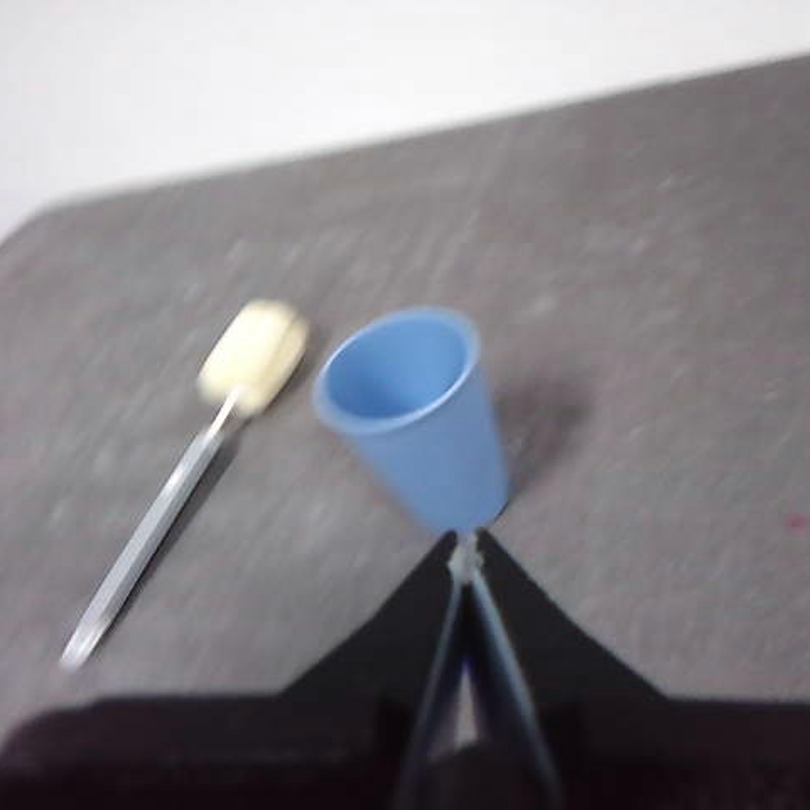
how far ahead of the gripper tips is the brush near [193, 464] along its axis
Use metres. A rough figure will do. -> 0.33 m.
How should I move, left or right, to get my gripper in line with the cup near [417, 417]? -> Left.
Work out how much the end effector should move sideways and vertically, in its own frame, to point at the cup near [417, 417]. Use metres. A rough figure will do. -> Left by 0.02 m, down by 0.05 m.
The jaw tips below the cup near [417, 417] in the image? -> Yes.
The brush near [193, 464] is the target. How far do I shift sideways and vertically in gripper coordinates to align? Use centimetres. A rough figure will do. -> Left by 18 cm, down by 14 cm.
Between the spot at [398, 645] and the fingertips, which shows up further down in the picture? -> The spot at [398, 645].
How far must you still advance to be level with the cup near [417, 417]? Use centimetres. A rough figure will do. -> 19 cm.
